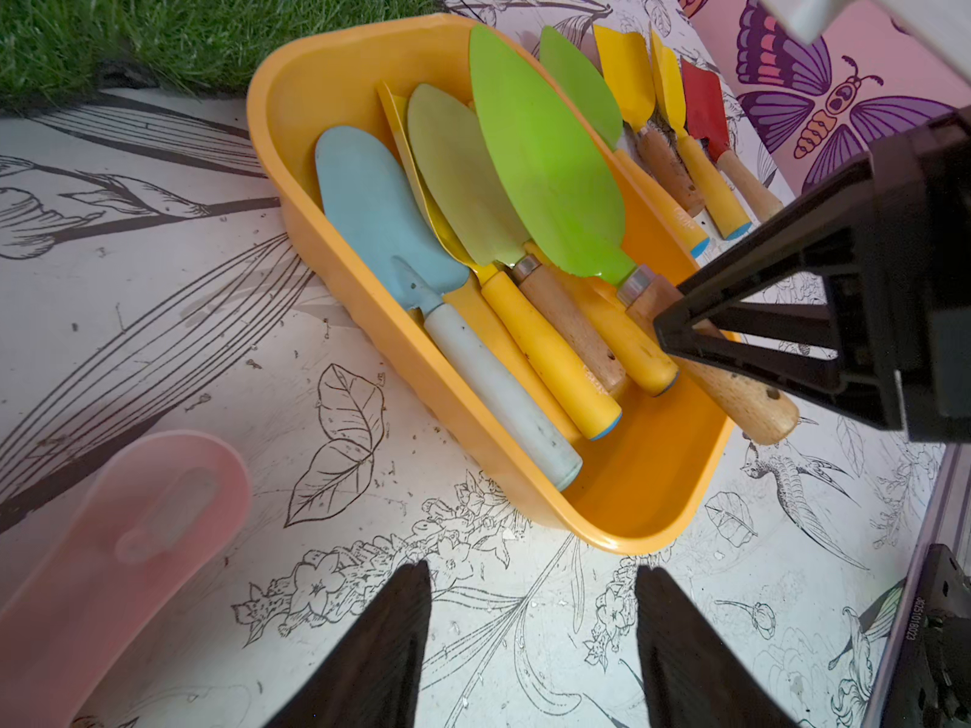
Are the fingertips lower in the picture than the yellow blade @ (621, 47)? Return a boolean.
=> True
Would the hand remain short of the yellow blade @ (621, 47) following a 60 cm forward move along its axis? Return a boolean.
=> False
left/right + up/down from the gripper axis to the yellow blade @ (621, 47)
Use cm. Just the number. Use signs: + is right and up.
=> [+8.0, +15.7]
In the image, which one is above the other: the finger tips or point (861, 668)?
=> The finger tips
